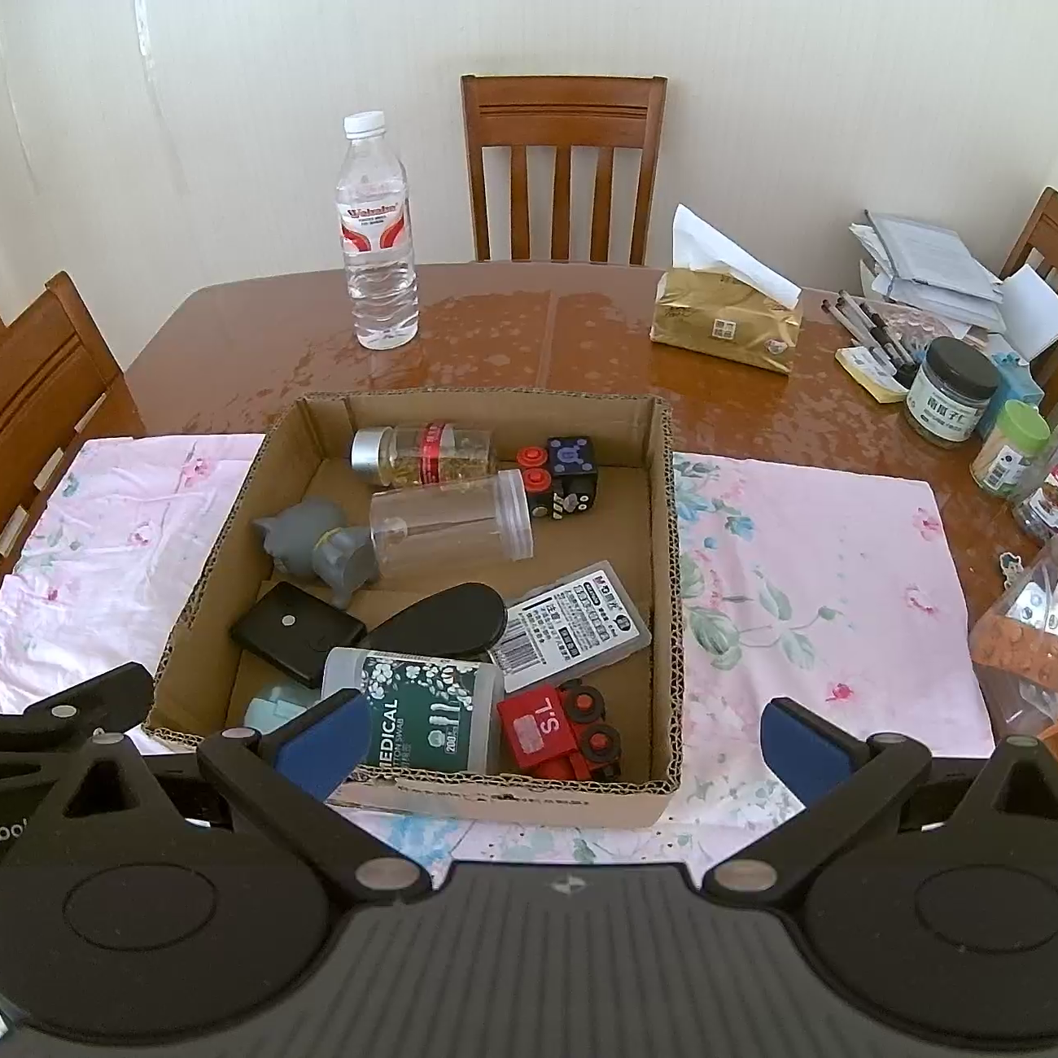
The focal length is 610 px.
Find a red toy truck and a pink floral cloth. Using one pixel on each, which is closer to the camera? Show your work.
Red toy truck: at (564, 728), depth ≈ 27.5 cm
Pink floral cloth: at (824, 561), depth ≈ 38.6 cm
Comparison: 27.5 < 38.6
Closer to the camera: red toy truck
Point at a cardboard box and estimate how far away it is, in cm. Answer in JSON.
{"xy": [666, 520], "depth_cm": 31.4}
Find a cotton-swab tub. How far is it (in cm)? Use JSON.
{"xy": [417, 716], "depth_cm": 25.9}
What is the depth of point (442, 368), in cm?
50.4
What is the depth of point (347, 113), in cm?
93.0
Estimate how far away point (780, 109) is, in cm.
91.0
